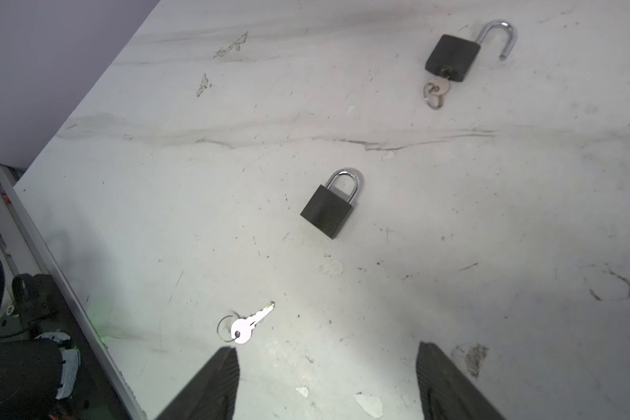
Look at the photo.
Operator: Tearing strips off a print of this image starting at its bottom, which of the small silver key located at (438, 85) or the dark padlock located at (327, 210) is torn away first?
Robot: The dark padlock
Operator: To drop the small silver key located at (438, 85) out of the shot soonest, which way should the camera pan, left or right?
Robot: Left
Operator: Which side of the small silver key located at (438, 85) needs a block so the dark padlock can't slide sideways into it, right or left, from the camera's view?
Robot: Left
